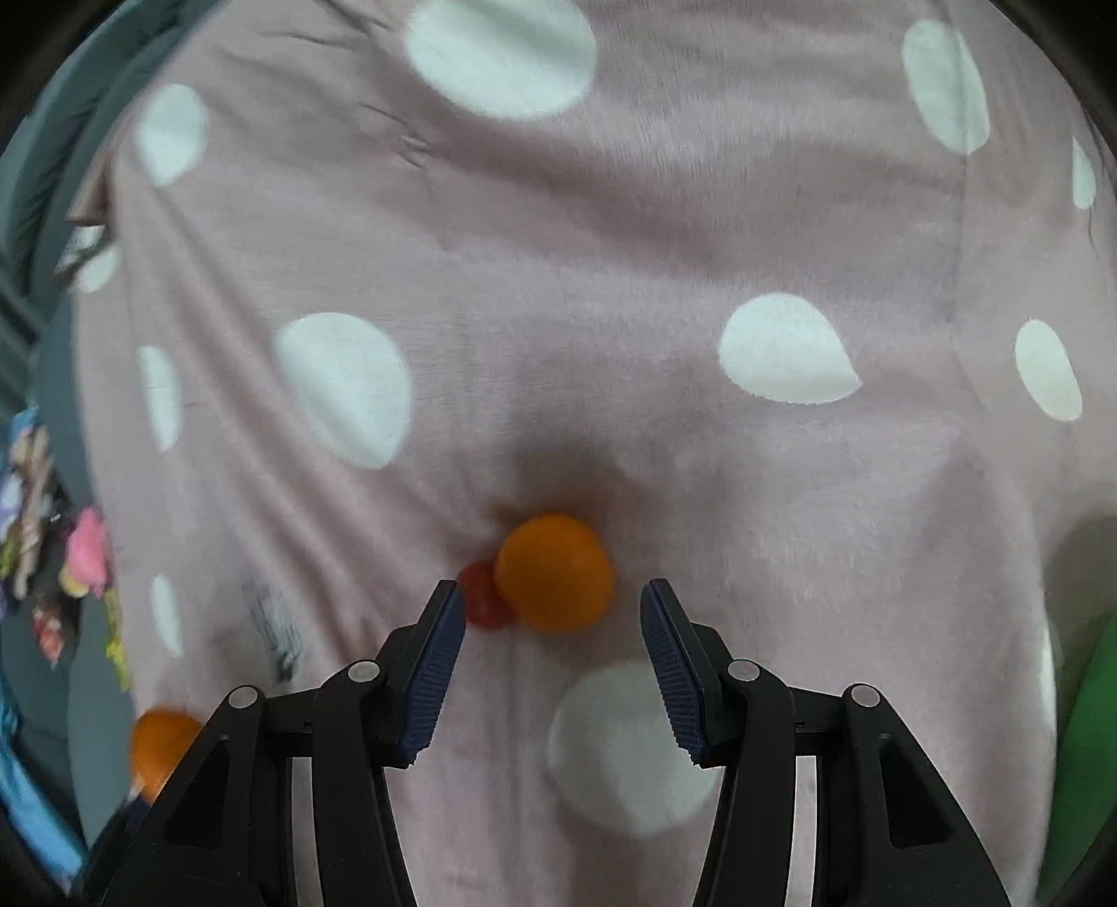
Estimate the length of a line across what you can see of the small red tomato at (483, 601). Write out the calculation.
True size: about 2.9 cm
Endpoints: (469, 564), (495, 630)
Apparent size = sqrt((495 - 469)^2 + (630 - 564)^2) = 71 px
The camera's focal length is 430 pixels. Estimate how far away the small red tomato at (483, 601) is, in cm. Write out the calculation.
Depth = focal length * true size / apparent size = 430 * 2.9 / 71 = 17.6 cm
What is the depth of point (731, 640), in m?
0.144
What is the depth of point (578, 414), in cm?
16.2
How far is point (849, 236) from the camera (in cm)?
13.4
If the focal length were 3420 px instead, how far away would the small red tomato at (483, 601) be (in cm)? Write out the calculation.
Depth = focal length * true size / apparent size = 3420 * 2.9 / 71 = 139.7 cm
